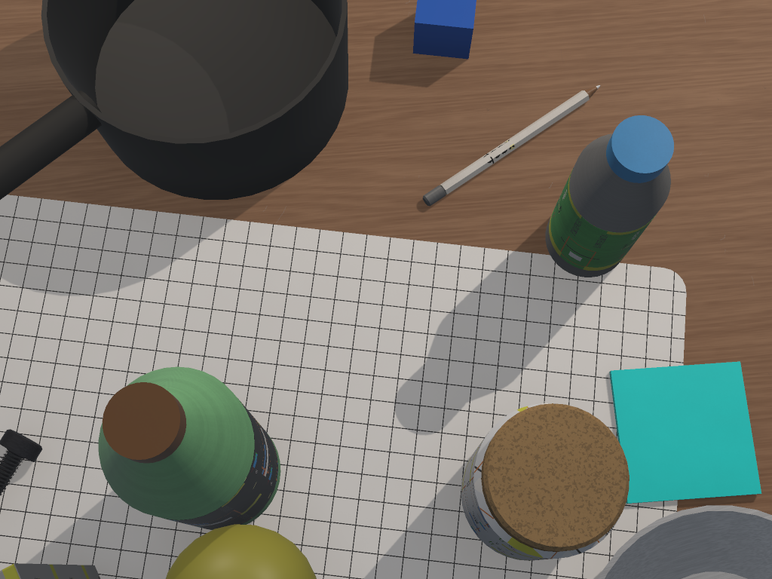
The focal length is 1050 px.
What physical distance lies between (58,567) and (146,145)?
226 millimetres

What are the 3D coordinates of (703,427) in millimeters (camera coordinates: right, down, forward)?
(184, 80, 612)

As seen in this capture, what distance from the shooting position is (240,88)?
2.197 feet

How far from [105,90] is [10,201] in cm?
9.2

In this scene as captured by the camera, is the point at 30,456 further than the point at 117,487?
Yes

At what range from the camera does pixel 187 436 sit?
427mm

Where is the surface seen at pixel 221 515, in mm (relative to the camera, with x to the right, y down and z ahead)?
(-79, 109, 506)

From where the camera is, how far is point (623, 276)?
2.099 ft

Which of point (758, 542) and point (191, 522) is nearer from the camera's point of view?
point (191, 522)

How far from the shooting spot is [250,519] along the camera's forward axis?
591 millimetres

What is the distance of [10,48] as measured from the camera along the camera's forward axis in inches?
26.82

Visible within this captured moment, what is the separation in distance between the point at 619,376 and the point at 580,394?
0.083ft

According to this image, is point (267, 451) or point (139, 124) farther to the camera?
point (139, 124)

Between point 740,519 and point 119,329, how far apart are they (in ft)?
1.227

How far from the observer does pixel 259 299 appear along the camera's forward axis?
2.086 ft

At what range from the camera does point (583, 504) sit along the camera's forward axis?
0.490 metres

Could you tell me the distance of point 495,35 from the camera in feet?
2.245
